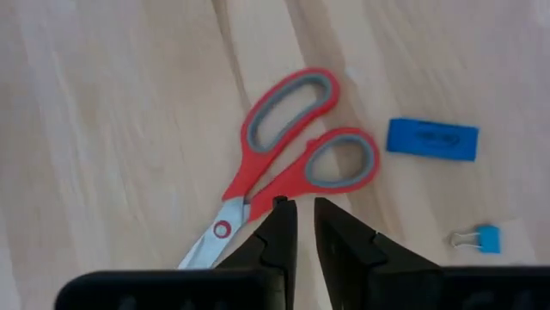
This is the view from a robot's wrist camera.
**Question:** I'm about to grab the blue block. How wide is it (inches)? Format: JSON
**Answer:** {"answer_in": 0.8}

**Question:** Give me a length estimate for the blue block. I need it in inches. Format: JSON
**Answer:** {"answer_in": 2.0}

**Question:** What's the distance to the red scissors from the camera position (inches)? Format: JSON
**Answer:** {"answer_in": 7.0}

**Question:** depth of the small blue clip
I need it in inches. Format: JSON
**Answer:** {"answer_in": 6.6}

